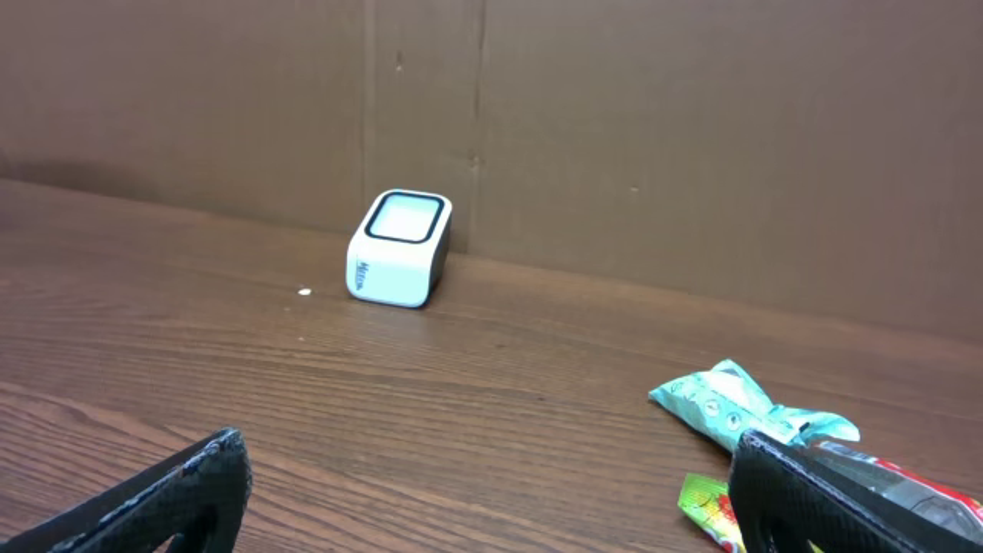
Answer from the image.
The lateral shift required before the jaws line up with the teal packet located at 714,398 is 0.164 meters right.
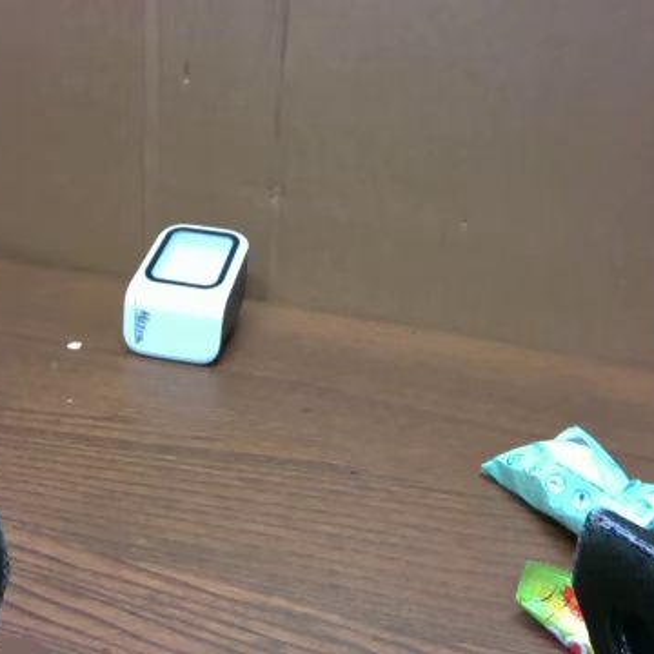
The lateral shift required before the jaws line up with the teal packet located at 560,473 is 0.166 meters right.
